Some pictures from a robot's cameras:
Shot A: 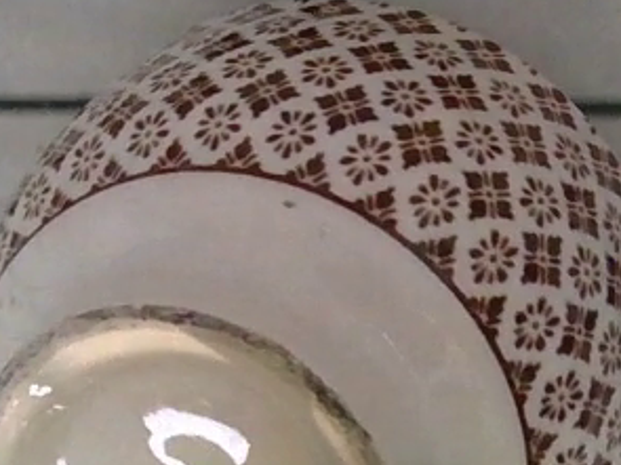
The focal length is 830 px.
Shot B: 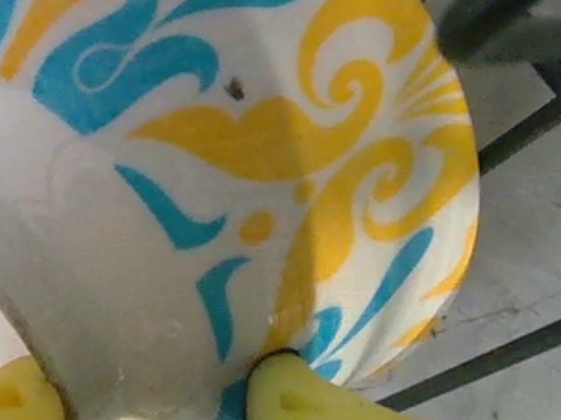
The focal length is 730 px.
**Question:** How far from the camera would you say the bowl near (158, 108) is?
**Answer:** 7.9 centimeters

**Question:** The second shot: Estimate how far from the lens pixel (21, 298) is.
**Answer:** 7.6 centimeters

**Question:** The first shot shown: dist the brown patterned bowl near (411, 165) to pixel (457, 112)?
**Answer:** 1.3 centimeters

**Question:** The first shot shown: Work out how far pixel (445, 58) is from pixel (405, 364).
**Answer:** 4.8 centimeters

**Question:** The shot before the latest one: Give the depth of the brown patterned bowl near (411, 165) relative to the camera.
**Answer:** 9.8 centimeters

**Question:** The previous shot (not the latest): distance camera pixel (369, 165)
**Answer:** 9.7 centimeters

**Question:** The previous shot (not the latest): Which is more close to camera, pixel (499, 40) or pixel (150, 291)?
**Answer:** pixel (150, 291)

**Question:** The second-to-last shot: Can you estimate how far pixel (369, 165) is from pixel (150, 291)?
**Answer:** 2.9 centimeters

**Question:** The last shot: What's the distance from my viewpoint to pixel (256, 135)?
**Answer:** 8.3 centimeters

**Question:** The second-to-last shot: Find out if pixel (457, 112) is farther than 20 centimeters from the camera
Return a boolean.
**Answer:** false

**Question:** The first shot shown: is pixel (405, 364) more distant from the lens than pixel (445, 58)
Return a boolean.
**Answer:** false

